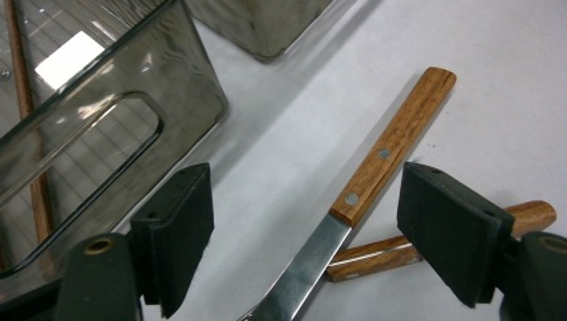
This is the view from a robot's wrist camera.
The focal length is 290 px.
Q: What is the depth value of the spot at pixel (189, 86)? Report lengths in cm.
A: 12.4 cm
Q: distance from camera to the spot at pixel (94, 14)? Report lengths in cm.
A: 19.4 cm
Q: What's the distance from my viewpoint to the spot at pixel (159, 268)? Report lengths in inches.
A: 2.5 in
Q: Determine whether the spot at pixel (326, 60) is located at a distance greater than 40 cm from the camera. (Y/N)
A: N
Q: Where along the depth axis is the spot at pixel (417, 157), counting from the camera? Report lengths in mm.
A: 148 mm
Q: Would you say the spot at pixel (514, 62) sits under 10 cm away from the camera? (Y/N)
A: N
